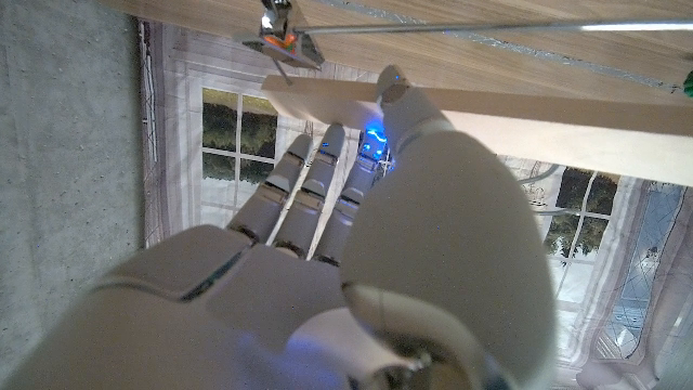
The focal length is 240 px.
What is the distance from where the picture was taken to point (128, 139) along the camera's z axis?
0.560m

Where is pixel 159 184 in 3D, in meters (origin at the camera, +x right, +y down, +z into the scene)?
(-0.454, -0.042, 0.572)

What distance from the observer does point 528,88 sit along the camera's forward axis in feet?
1.390

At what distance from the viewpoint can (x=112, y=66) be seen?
494 mm

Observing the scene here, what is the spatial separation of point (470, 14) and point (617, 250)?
0.799 meters

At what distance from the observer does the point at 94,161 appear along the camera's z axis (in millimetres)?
489

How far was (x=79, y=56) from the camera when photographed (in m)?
0.433

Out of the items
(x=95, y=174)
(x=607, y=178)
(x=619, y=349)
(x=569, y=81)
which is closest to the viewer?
(x=569, y=81)

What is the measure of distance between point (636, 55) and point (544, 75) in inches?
4.17

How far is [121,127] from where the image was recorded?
21.26 inches

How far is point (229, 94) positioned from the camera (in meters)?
0.532

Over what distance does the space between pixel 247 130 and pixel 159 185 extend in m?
0.247

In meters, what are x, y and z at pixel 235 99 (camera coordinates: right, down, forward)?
(-0.256, -0.215, 0.535)

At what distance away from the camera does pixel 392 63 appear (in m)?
0.441

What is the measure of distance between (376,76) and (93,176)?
2.032ft

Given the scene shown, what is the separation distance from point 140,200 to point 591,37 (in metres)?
0.866

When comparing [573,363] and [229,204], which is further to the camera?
[573,363]

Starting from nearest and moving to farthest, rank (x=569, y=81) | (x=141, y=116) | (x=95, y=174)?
(x=569, y=81), (x=95, y=174), (x=141, y=116)

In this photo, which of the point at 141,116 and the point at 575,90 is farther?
the point at 141,116

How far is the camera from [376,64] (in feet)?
1.530

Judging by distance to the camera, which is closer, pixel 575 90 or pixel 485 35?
pixel 485 35

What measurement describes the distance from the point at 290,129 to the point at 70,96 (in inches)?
15.00

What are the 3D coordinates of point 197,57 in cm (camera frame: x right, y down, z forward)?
(-32.3, -28.4, 50.7)
